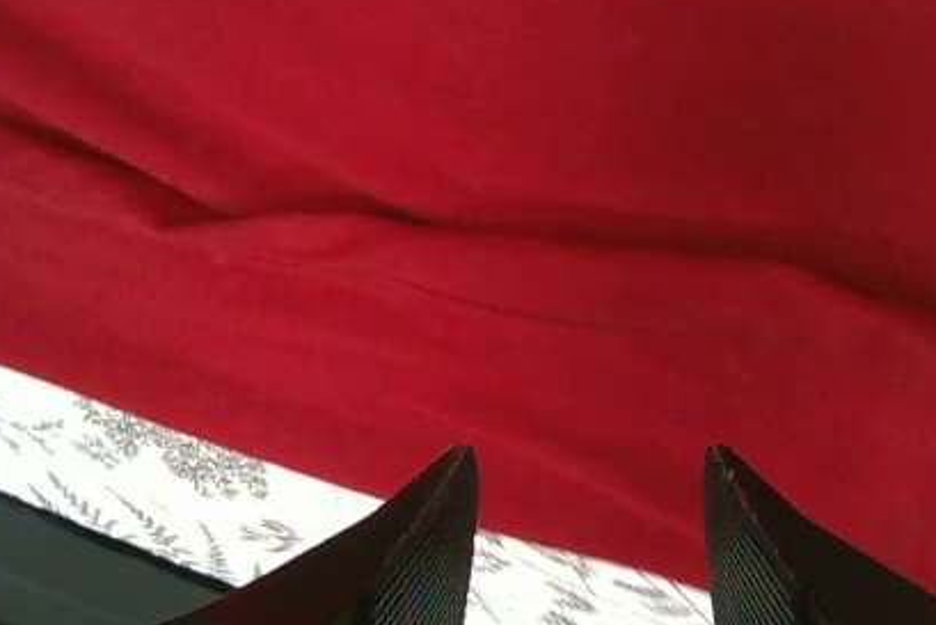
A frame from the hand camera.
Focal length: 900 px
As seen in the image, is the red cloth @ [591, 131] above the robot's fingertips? yes
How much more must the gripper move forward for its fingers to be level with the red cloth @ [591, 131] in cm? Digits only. 7.4
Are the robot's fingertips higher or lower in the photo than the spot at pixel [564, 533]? higher
